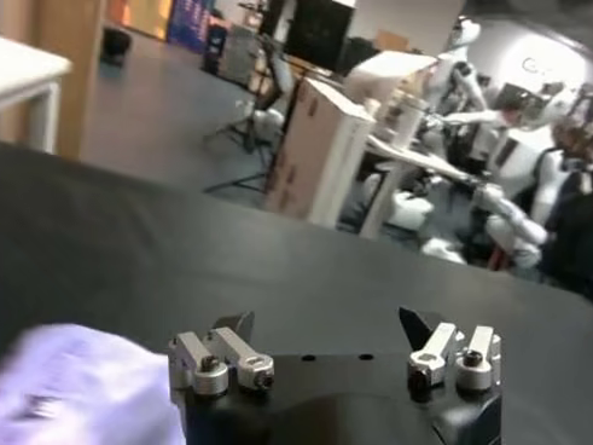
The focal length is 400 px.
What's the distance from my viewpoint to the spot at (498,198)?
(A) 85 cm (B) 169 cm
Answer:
B
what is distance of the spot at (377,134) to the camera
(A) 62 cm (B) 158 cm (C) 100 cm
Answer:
B
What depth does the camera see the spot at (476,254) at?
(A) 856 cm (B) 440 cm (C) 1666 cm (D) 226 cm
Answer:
D
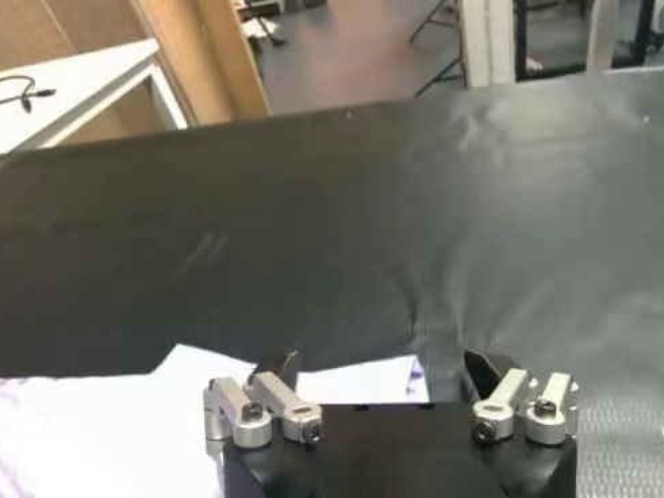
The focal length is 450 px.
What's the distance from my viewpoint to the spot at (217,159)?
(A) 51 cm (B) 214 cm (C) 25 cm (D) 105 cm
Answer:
A
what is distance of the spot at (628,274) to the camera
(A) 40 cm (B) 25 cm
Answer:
B
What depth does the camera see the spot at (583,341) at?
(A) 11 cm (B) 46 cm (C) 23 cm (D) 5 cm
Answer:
C
